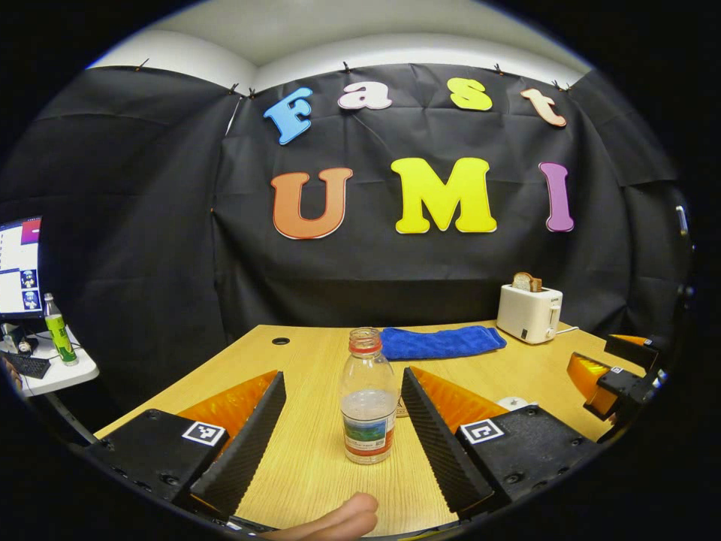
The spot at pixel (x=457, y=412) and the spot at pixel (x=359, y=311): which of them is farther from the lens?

That's the spot at pixel (x=359, y=311).

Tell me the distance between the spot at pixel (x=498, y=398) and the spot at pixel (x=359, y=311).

Looks like 0.522 meters.

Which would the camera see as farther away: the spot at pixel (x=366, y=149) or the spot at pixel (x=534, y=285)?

The more distant is the spot at pixel (x=366, y=149).

